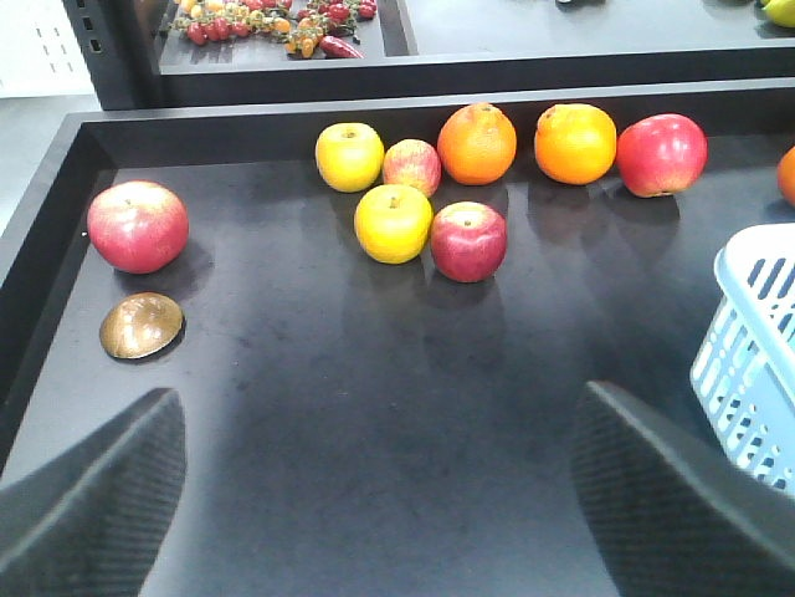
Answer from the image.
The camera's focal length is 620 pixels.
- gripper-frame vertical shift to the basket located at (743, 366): Down 15.2 centimetres.
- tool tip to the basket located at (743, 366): 40.8 centimetres.
